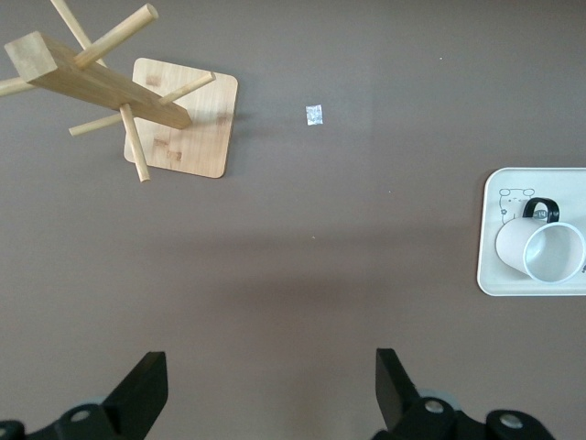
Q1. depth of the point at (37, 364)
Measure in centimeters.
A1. About 61.4 cm.

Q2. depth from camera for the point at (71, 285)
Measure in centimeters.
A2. It's 59.5 cm away.

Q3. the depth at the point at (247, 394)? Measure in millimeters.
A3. 632 mm from the camera.

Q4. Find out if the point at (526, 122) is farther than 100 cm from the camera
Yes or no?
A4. No.

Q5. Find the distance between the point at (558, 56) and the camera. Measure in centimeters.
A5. Looks like 55.4 cm.

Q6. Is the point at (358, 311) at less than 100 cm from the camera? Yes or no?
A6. Yes.

